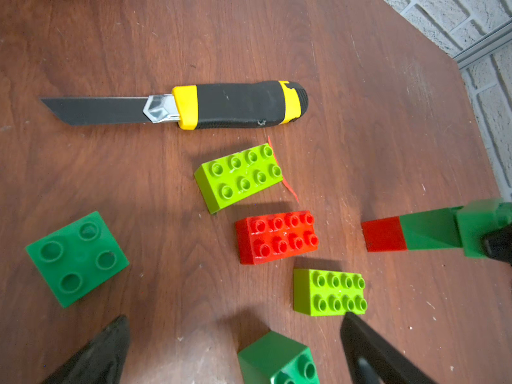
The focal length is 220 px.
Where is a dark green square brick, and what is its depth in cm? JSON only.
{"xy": [278, 359], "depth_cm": 12.7}
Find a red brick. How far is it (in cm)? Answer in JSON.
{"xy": [278, 237], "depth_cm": 15.9}
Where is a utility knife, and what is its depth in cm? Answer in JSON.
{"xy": [235, 104], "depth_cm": 17.3}
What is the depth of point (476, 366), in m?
0.283
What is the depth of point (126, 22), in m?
0.162
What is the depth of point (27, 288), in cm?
10.6
